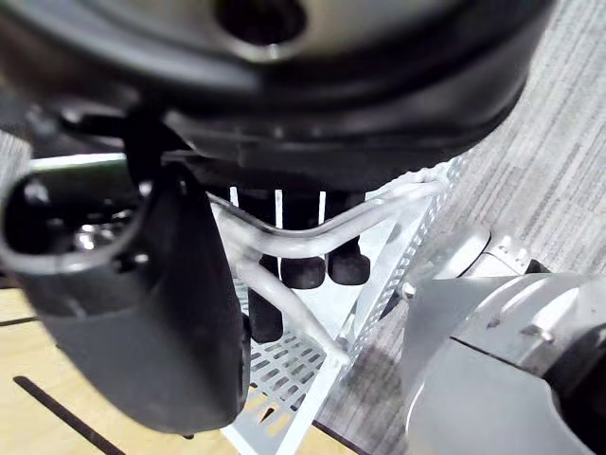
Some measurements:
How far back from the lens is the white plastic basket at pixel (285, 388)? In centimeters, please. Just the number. 34.8
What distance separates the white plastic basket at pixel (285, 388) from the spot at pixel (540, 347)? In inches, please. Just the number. 11.7
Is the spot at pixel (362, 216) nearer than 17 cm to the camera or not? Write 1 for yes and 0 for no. 1
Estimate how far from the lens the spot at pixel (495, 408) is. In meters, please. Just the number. 0.117
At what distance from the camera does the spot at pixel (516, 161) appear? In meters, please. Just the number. 0.653
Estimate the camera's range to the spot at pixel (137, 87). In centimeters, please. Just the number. 4.4
